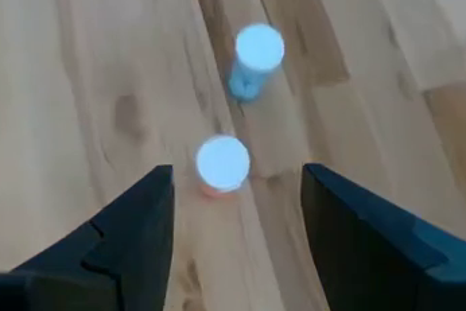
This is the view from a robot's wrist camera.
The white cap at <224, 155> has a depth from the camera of 22 cm.
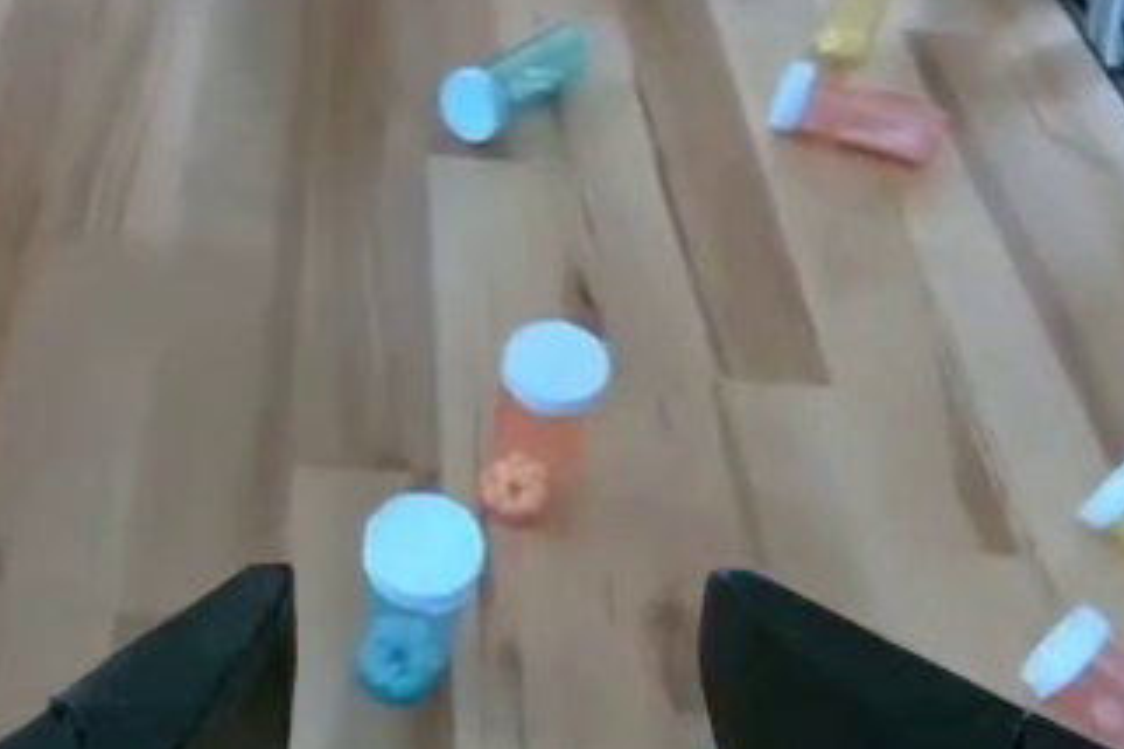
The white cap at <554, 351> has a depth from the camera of 28 cm.
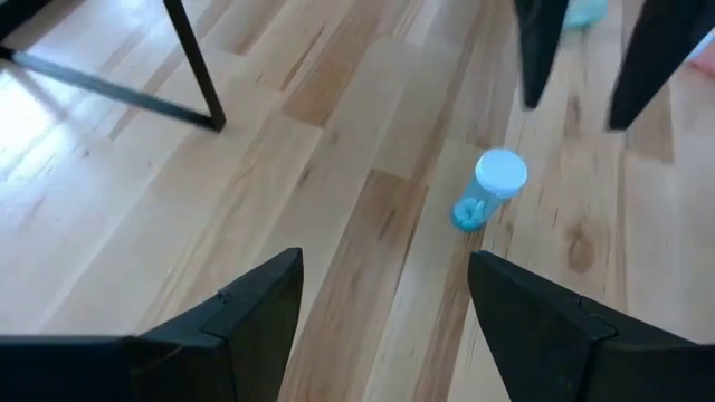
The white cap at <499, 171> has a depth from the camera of 19 cm.
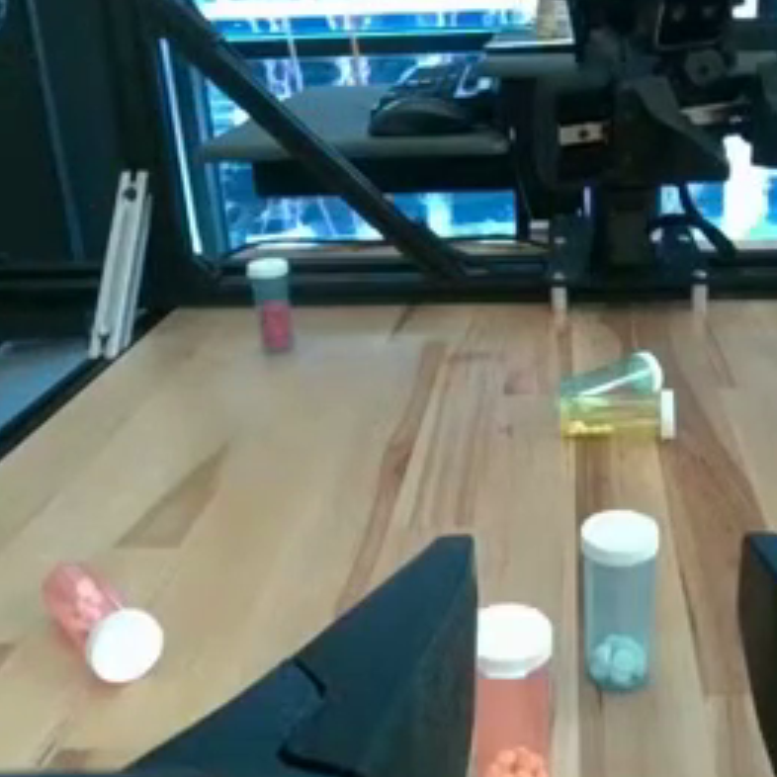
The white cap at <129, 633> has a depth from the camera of 36 cm.
